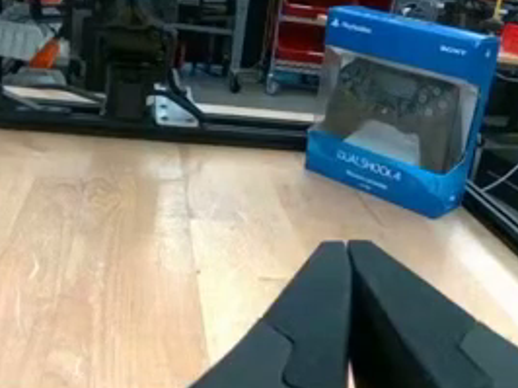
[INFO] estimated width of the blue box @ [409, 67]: 16.4 centimetres.
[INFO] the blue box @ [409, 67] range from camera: 60.1 centimetres.
